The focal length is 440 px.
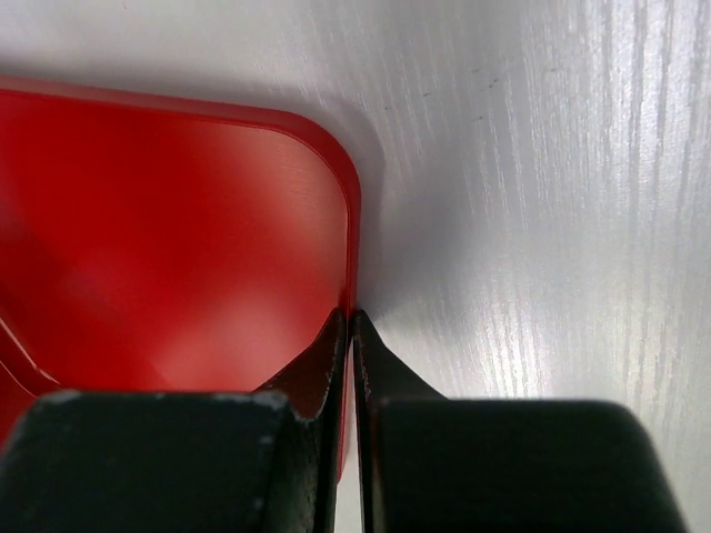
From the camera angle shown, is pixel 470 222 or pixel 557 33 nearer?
pixel 557 33

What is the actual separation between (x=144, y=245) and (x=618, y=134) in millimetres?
146

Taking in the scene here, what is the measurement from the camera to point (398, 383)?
0.285 ft

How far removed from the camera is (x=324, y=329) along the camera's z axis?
126 mm

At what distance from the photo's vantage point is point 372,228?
125 mm

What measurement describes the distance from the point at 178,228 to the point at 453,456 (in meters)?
0.13

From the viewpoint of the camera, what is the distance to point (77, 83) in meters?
0.12

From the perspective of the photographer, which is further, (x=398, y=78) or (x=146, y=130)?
(x=146, y=130)

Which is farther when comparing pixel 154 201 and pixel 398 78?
pixel 154 201

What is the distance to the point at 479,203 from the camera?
112 mm

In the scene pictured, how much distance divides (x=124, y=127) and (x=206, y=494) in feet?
0.41

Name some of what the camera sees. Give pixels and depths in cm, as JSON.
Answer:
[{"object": "red lid", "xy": [167, 244], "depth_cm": 15.0}]

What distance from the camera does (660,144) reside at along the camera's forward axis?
0.09 metres

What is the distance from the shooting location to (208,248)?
14.6 cm

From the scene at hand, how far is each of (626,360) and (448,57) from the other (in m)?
0.10

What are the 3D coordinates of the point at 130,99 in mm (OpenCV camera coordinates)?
(-62, -46, 118)

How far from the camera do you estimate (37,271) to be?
0.579ft

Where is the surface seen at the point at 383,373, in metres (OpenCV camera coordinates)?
(0.006, 0.023, 0.092)
